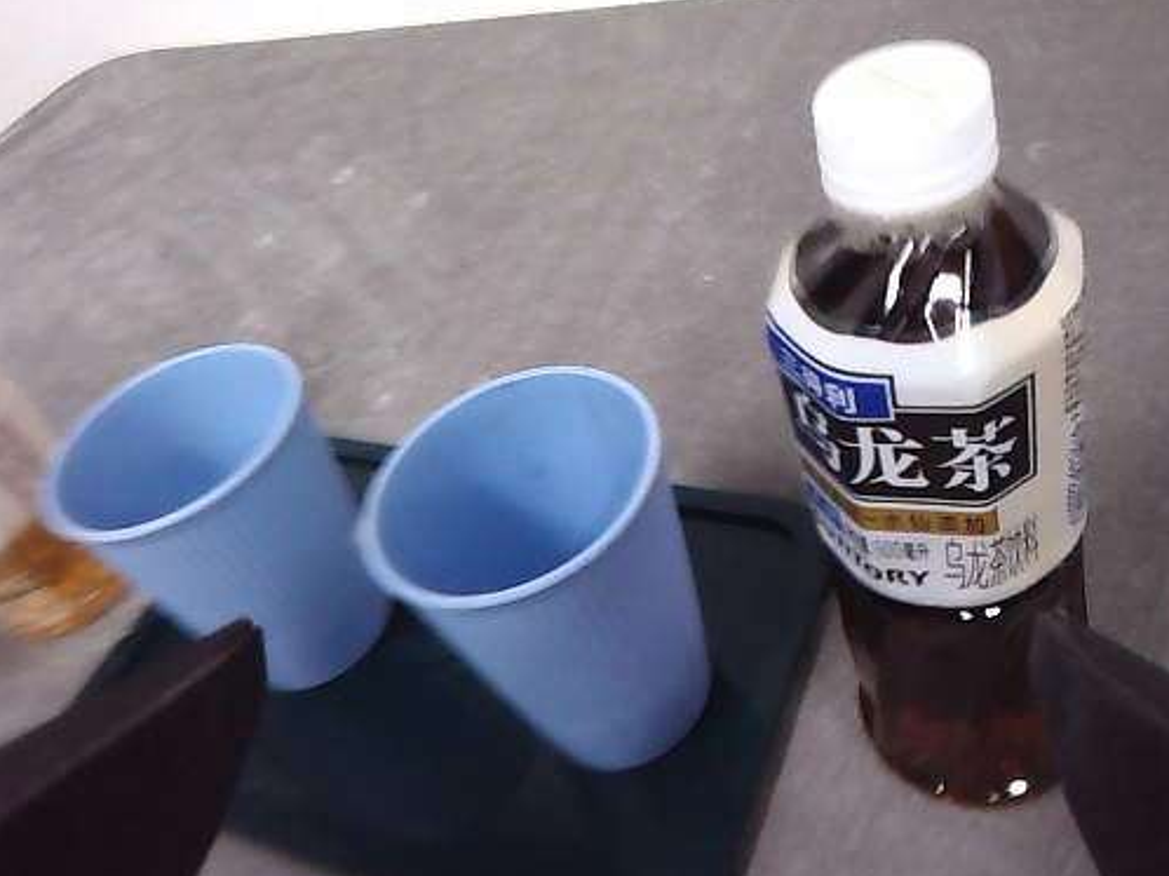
far object the bottle seen at [923, 327] vs the dark tray seen at [390, 776] - the dark tray
the bottle seen at [923, 327] grip opening - 5.3cm
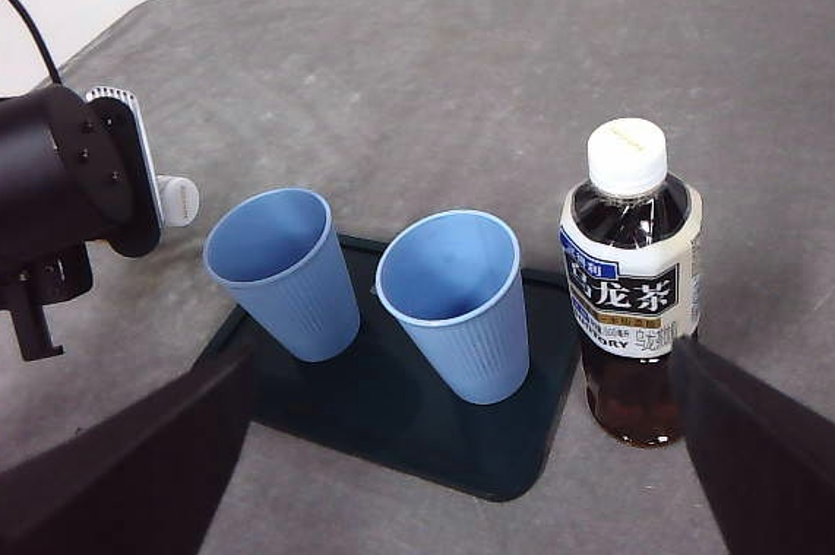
far object the bottle seen at [632, 219] vs the dark tray seen at [375, 402] - the dark tray
